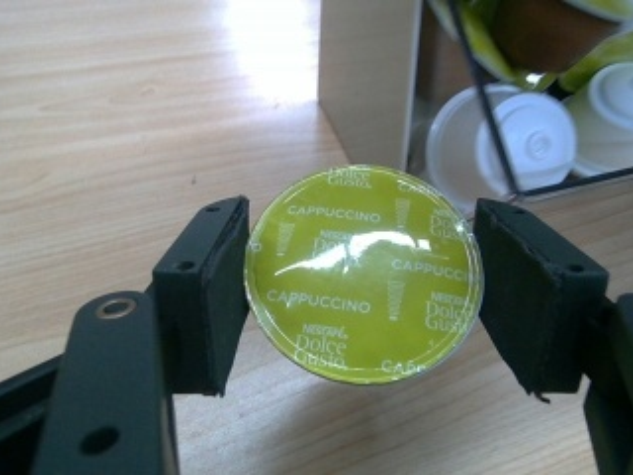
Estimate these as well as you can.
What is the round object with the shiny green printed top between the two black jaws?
It is a Nescafé Dolce Gusto cappuccino capsule.
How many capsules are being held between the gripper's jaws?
One capsule.
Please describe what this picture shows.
A dark gripper holds a coffee capsule with a green lid above a light wooden surface, with further capsules in an open container behind it.
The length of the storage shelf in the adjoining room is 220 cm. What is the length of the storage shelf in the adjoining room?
The storage shelf in the adjoining room is 220 cm long.
Relative to the camera, is the green cappuccino capsule at (x=364, y=274) farther off than the wooden desk at (x=64, y=127)?
nope
